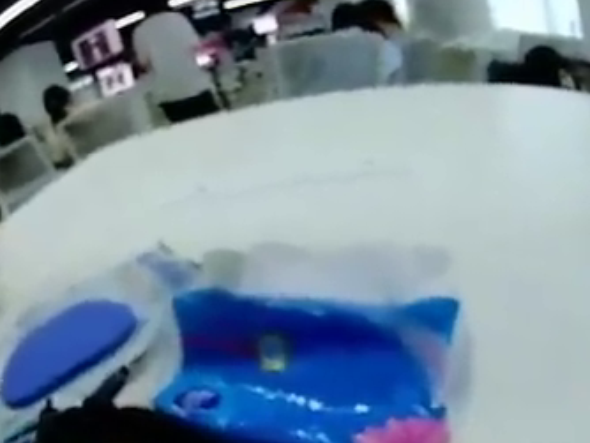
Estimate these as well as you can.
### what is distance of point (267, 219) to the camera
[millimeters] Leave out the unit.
337

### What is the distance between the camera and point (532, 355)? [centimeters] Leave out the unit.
15.9

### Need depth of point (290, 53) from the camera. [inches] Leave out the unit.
56.6

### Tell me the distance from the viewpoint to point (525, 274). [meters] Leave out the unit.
0.215

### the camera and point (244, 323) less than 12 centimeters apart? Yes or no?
No.

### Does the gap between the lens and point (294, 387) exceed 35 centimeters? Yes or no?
No.

